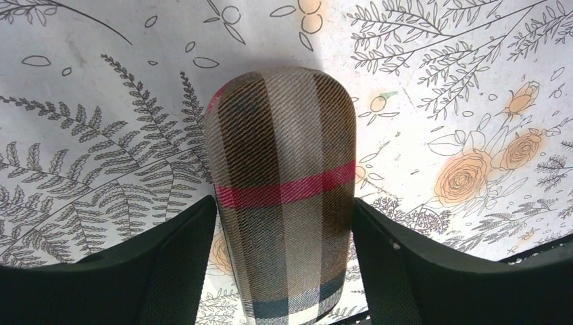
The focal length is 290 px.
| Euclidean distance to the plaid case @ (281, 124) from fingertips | 0.054 m |
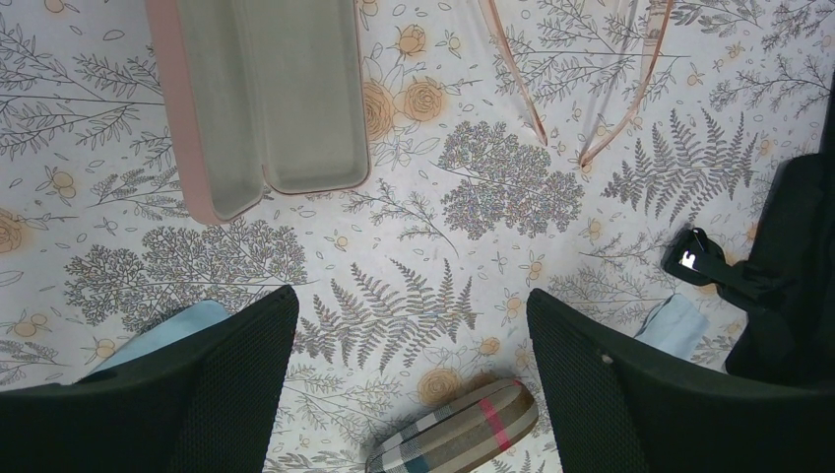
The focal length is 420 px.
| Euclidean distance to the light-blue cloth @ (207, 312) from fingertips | 0.214 m |
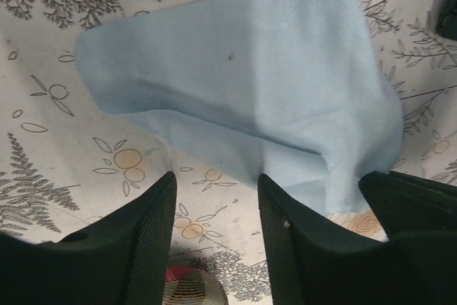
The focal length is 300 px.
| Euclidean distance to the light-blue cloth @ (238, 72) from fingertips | 0.053 m |
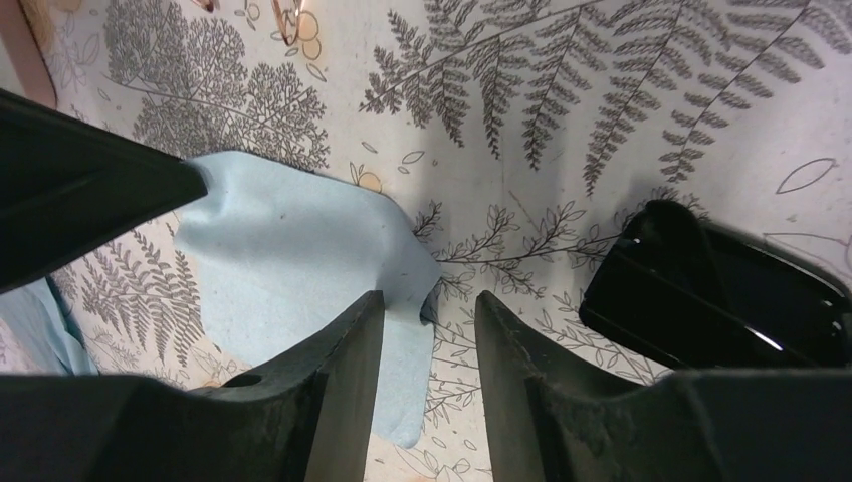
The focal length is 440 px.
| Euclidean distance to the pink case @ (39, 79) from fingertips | 0.242 m |
